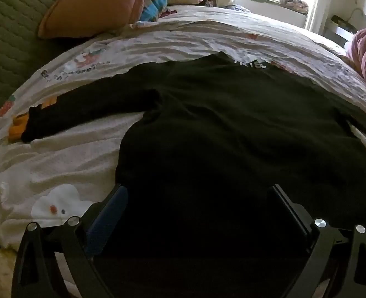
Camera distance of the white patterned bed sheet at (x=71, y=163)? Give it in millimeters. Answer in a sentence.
In camera coordinates, the white patterned bed sheet at (x=71, y=163) has a depth of 184 mm.
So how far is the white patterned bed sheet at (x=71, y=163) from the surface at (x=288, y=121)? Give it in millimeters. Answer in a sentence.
distance from the white patterned bed sheet at (x=71, y=163) to the surface at (x=288, y=121) is roughly 320 mm
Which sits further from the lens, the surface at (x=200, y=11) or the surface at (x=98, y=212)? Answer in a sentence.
Between the surface at (x=98, y=212) and the surface at (x=200, y=11), the greater distance from the camera belongs to the surface at (x=200, y=11).
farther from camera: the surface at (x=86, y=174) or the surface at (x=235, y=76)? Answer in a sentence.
Given the surface at (x=86, y=174) and the surface at (x=235, y=76), the farther one from the lens is the surface at (x=235, y=76).
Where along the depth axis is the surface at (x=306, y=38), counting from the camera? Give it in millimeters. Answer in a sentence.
From the viewpoint of this photo, the surface at (x=306, y=38) is 776 mm away.
